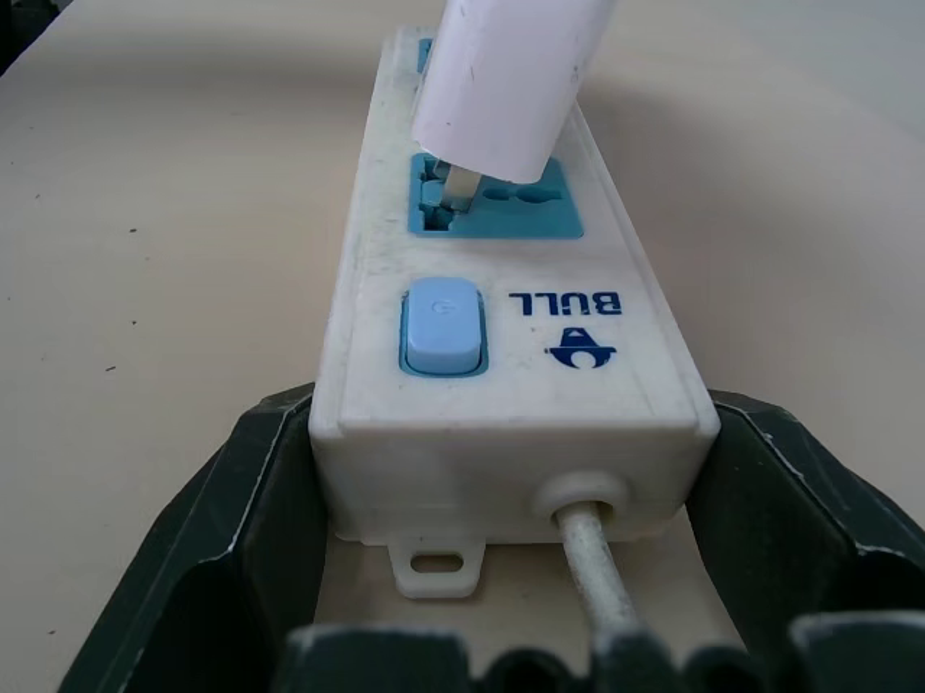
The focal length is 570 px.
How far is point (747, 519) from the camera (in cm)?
7.2
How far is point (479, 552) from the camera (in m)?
0.09
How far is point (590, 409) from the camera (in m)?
0.07
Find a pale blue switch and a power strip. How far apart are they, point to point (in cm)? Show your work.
Pale blue switch: at (444, 321), depth ≈ 8.1 cm
Power strip: at (509, 378), depth ≈ 7.8 cm
Difference in the image plane ≈ 1.2 cm
Depth difference = 8.1 − 7.8 = 0.3 cm
Distance = √(difference in the image plane² + depth difference²) = √(1.2² + 0.3²) = 1.2 cm
